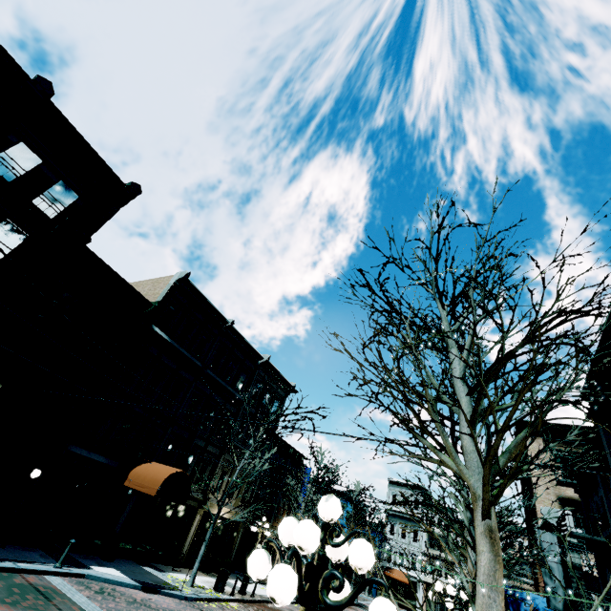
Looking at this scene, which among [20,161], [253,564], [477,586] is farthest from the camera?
[20,161]

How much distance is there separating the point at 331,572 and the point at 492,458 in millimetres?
2395

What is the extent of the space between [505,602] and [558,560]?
11.2ft

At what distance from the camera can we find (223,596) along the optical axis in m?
15.5

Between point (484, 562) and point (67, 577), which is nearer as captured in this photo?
point (484, 562)

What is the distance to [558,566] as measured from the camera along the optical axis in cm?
1389

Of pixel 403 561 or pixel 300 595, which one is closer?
pixel 300 595

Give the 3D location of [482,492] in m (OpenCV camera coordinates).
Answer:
(2.23, 2.35, 3.84)

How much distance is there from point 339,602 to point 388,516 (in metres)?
52.9

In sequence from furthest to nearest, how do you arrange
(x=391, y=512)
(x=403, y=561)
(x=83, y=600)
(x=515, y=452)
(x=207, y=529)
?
(x=391, y=512), (x=403, y=561), (x=207, y=529), (x=83, y=600), (x=515, y=452)

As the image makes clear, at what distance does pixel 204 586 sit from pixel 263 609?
3.39 meters

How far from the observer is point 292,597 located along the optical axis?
228cm

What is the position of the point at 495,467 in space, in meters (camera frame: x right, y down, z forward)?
(2.59, 2.20, 4.16)

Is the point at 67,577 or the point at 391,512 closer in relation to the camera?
the point at 67,577

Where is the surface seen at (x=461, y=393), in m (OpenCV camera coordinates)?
(2.54, 1.44, 4.98)

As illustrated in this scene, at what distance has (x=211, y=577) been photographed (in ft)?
61.4

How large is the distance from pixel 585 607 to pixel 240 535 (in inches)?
1006

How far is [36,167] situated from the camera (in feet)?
43.8

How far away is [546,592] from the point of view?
13562 mm

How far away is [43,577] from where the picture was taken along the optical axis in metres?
10.6

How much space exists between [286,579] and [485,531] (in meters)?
2.88

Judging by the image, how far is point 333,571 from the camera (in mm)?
2768

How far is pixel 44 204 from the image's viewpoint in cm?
1359
